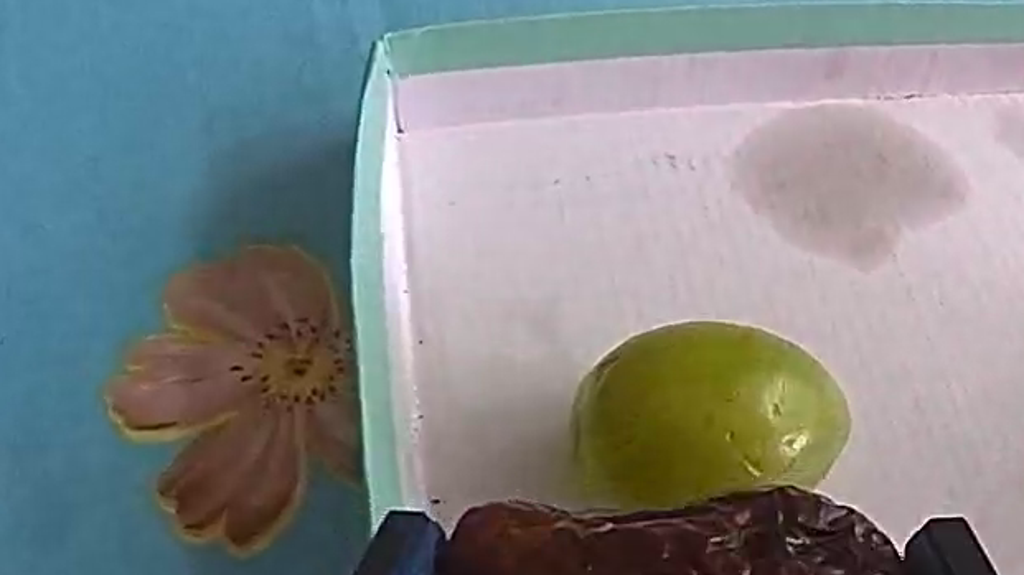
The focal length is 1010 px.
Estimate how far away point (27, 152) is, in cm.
22.7
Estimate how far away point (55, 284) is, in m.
0.207
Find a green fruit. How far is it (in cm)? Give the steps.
Pixel: (688, 412)
Edges: (574, 429), (840, 391)
Span in the image = sqrt((840 - 574)**2 + (429 - 391)**2) = 269 px
Actual span ~ 4.9 cm
Distance = focal length * actual span / span in the image = 1010 * 4.9 / 269 = 18.4 cm
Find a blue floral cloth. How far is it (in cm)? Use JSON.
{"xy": [9, 182], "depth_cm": 22.1}
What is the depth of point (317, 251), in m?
0.224
